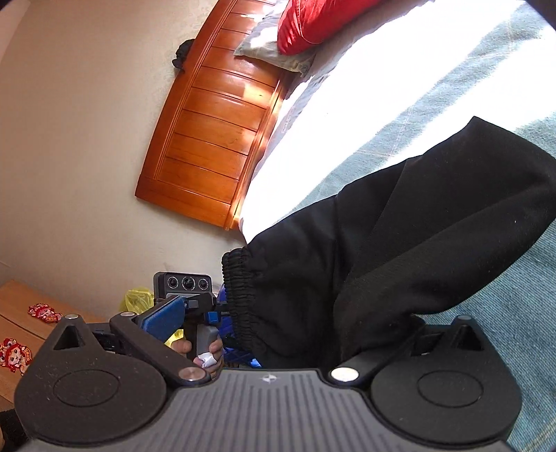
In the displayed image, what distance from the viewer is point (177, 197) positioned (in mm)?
1178

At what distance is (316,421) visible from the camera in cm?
4.1

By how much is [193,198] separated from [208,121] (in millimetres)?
374

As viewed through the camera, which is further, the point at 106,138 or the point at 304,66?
the point at 106,138

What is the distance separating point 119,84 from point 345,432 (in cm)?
157.8

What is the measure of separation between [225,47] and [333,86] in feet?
2.755

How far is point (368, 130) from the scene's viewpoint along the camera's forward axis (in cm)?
37.4

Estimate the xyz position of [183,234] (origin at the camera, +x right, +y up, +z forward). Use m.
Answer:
(-0.498, -0.042, 1.308)

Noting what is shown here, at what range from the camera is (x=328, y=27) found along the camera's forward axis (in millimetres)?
653

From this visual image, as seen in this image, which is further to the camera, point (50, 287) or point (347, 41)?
point (50, 287)

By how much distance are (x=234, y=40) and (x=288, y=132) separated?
714 millimetres

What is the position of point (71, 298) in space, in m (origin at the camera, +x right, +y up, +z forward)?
(-1.288, -0.431, 1.202)

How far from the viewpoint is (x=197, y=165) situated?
1164 millimetres

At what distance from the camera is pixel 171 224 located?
4.203 feet

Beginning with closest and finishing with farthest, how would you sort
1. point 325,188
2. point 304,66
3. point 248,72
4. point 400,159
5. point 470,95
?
point 470,95 → point 400,159 → point 325,188 → point 304,66 → point 248,72

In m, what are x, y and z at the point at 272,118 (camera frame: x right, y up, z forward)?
(-0.025, 0.518, 1.175)

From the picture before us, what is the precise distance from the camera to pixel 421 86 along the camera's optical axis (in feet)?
0.891

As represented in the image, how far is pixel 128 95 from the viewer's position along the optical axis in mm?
1095

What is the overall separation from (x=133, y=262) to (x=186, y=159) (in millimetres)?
646

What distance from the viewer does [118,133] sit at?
1.128 m

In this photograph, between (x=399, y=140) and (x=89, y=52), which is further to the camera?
(x=89, y=52)

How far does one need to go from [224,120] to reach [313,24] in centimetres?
62.2

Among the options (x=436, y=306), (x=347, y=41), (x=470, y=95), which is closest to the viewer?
(x=436, y=306)
